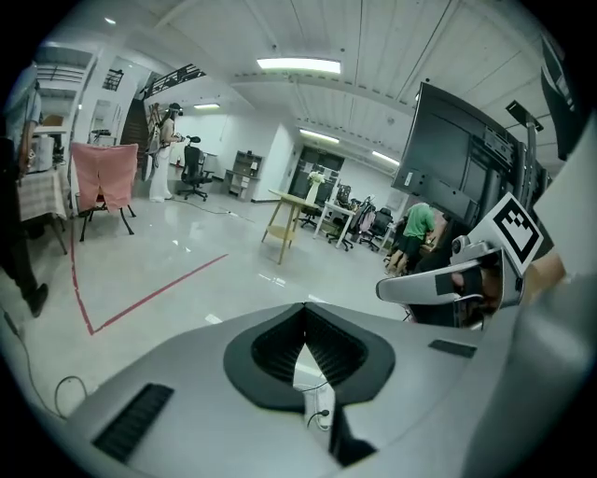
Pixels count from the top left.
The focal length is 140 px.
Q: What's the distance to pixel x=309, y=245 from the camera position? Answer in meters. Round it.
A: 2.3 m
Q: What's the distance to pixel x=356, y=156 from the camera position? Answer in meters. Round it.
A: 4.3 m
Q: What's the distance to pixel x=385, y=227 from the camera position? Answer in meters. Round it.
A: 3.7 m
